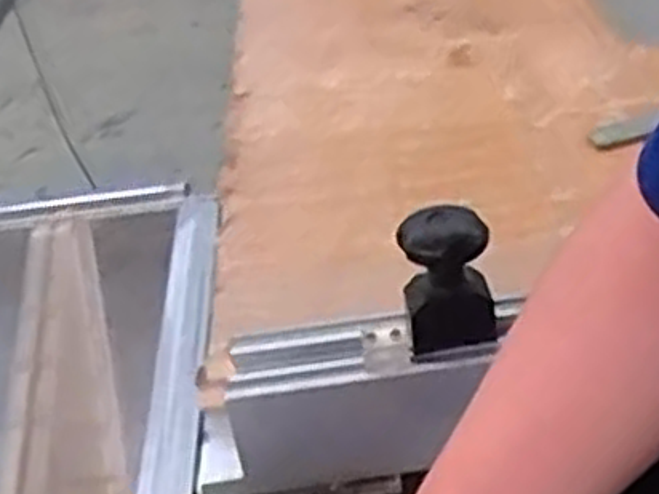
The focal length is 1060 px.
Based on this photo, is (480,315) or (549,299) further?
(480,315)

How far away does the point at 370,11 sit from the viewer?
1.180 m

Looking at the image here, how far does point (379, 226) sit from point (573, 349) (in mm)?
430

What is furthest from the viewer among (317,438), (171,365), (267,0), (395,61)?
(267,0)

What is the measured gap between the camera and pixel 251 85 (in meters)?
1.055

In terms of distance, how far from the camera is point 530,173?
864mm

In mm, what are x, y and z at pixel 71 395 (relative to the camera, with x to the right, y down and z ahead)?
(-94, 55, 404)

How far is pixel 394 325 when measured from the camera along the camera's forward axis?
0.597 m

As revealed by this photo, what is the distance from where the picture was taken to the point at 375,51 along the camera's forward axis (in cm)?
109.1

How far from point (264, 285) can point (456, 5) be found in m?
0.538

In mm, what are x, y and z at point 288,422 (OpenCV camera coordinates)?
(-21, 93, 564)

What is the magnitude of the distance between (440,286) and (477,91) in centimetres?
46.2

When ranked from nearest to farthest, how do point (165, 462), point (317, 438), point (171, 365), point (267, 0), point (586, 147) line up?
1. point (317, 438)
2. point (165, 462)
3. point (171, 365)
4. point (586, 147)
5. point (267, 0)

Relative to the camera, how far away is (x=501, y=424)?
398 millimetres

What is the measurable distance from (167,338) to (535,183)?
12.64 inches

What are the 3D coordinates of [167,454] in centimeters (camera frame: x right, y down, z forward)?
(-9.5, 12.3, 63.7)

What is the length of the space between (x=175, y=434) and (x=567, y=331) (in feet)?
1.075

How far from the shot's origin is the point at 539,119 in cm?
91.7

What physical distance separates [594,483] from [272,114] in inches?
25.77

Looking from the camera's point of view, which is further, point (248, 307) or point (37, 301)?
point (248, 307)

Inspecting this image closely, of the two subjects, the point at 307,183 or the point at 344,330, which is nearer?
the point at 344,330

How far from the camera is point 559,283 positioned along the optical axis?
1.323ft

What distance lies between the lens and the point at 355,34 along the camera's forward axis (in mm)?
1128
